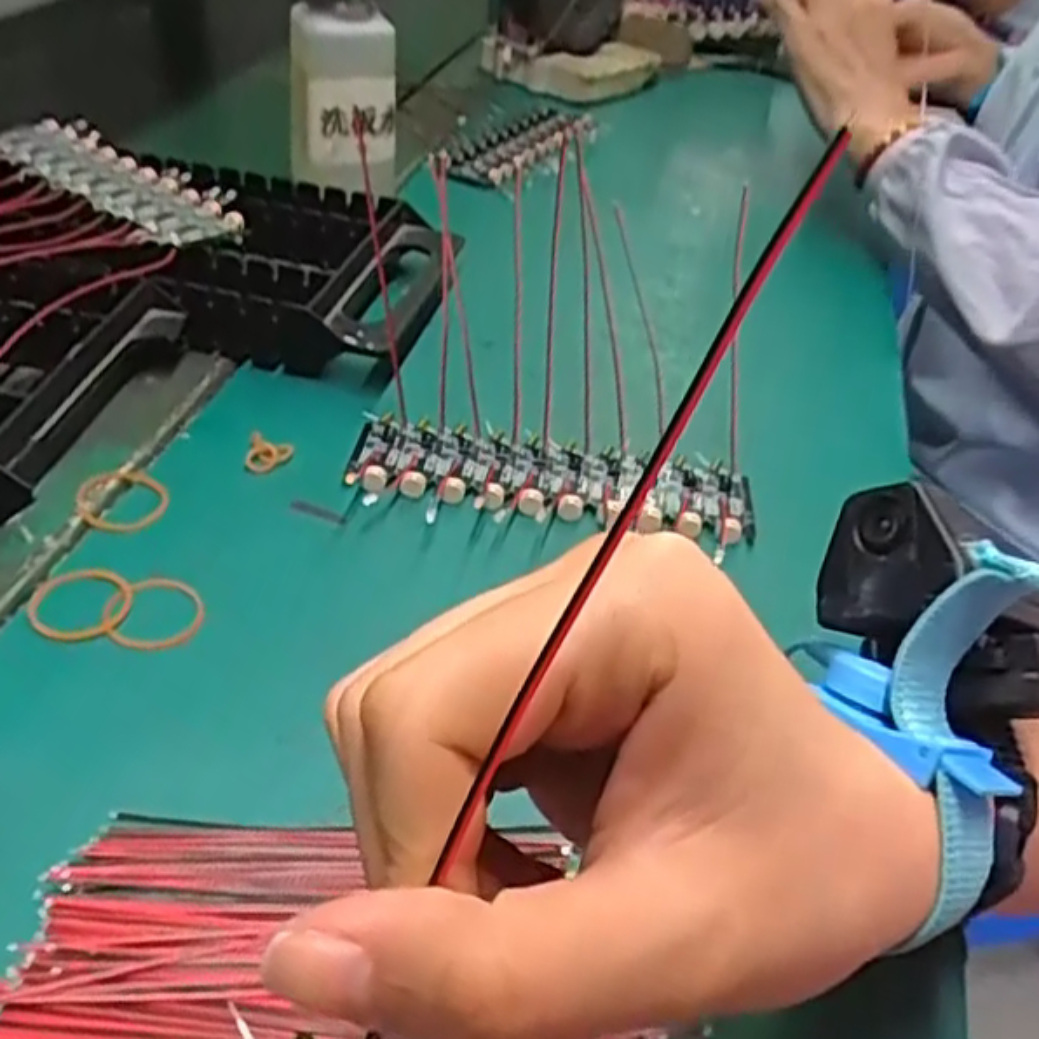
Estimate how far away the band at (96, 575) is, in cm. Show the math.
Endpoints: (26, 616), (133, 594)
Physical size ≈ 3.7 cm
Size in the image = √((133 − 26)² + (616 − 594)²) = 109 px
Focal length ≈ 1020 px
Depth = focal length × physical size / size in the image = 1020 × 3.7 / 109 = 34.6 cm
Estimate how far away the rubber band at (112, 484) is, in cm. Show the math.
Endpoints: (75, 500), (170, 500)
Physical size ≈ 3.6 cm
Size in the image = 170 − 75 = 95 px
Depth = focal length × physical size / size in the image = 1020 × 3.6 / 95 = 38.7 cm
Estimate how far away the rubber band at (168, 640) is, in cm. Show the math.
Endpoints: (102, 614), (205, 614)
Physical size ≈ 3.4 cm
Size in the image = 205 − 102 = 103 px
Depth = focal length × physical size / size in the image = 1020 × 3.4 / 103 = 33.7 cm
